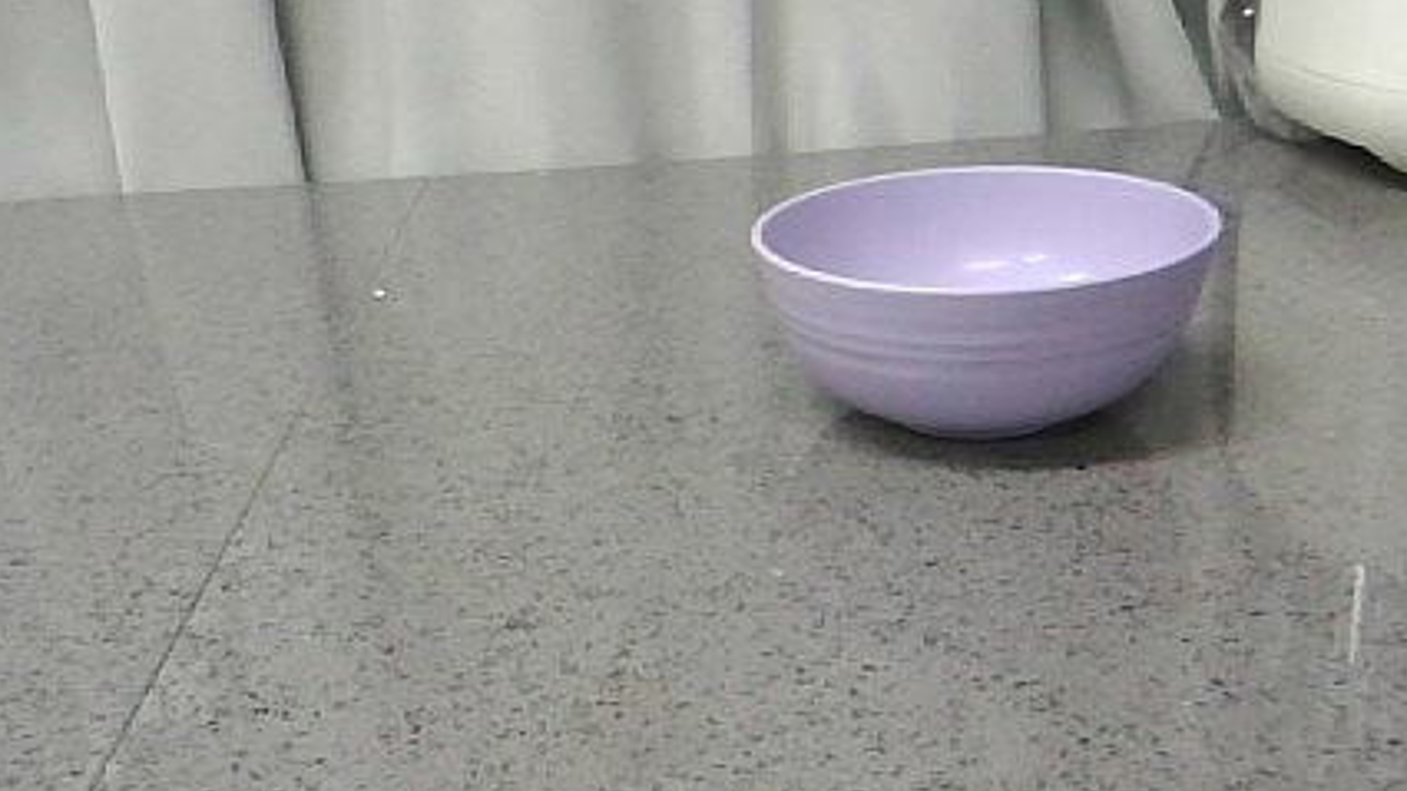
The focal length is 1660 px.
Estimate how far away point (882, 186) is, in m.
0.544
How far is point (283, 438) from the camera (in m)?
0.533
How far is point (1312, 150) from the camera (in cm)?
78.2
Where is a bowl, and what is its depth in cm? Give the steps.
Position in the image: (988, 296)
Opposite edges: (773, 302), (1196, 302)
Size in pixels = 1196 - 773 = 423 px
True size ~ 11.6 cm
Distance = focal length * true size / size in pixels = 1660 * 11.6 / 423 = 45.5 cm
